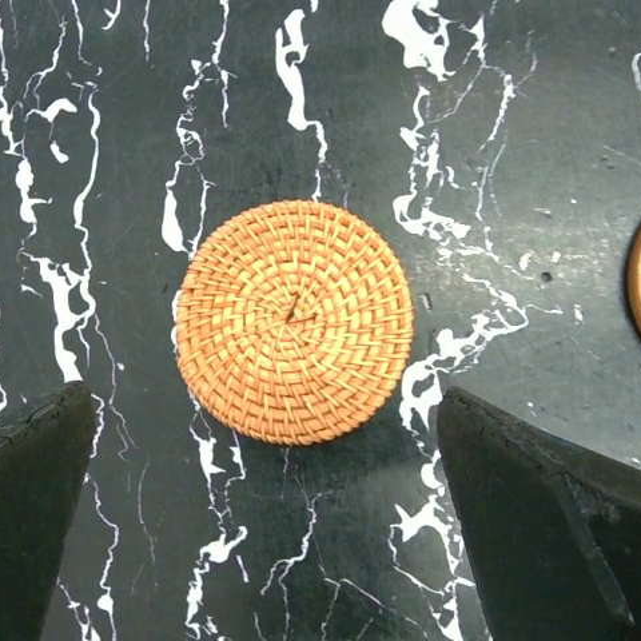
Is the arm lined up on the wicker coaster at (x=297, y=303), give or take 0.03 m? no
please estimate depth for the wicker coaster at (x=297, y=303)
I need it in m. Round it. 0.23 m
